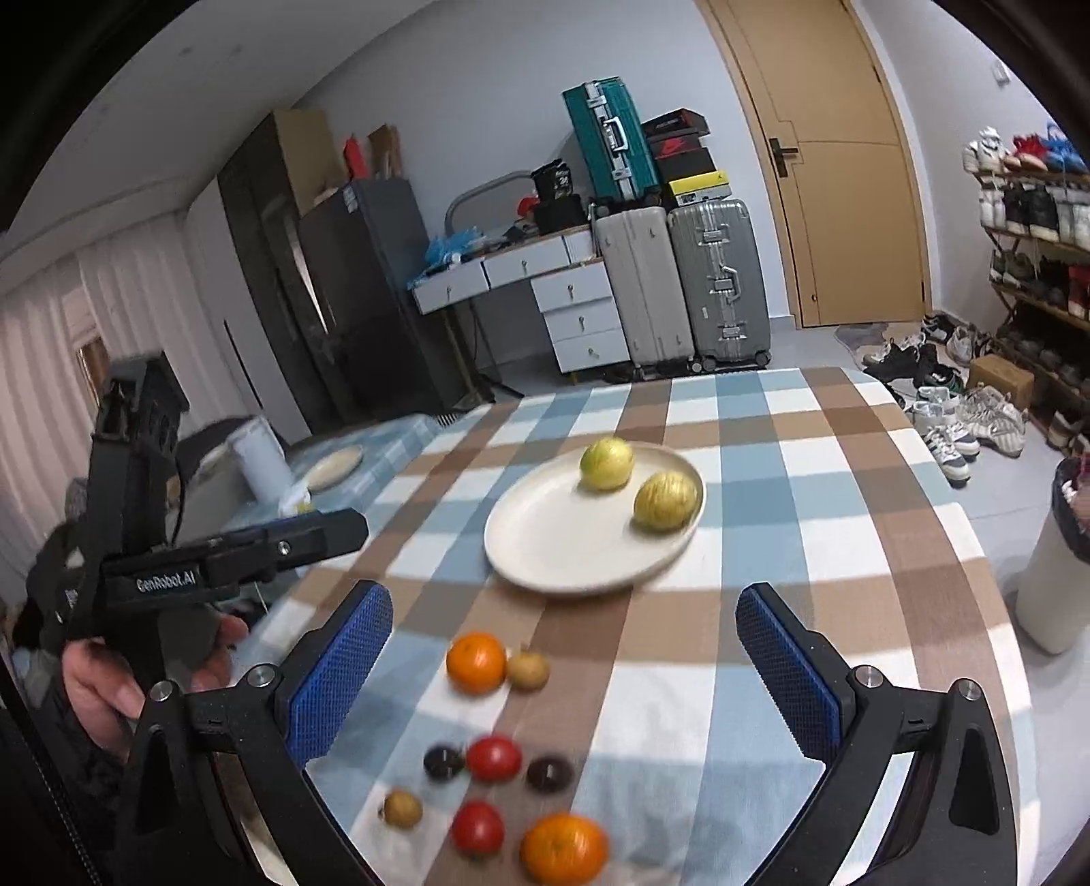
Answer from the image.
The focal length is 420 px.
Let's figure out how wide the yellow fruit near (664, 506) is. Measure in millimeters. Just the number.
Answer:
51
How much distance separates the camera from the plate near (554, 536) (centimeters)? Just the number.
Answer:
37.9
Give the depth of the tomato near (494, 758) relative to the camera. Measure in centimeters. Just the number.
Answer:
18.8
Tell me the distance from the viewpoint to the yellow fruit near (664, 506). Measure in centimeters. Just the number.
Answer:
32.3
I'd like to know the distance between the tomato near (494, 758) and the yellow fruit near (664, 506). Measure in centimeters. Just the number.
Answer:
22.1
